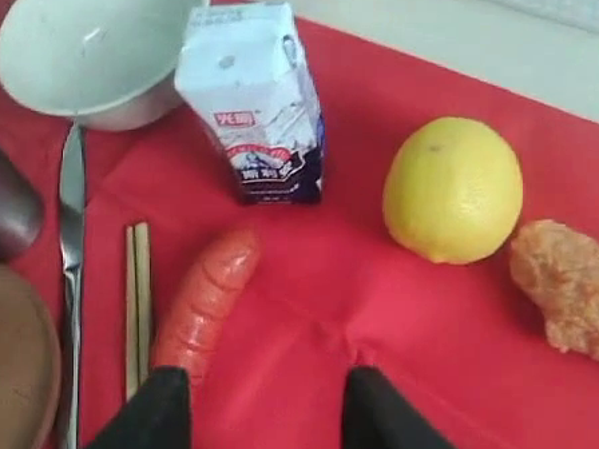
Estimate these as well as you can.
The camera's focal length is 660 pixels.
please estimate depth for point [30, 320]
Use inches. 13.1
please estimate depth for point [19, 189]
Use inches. 14.0
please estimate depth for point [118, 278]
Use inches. 13.6
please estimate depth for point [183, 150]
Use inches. 14.7
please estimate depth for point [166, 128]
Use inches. 15.0
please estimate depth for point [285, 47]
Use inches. 10.6
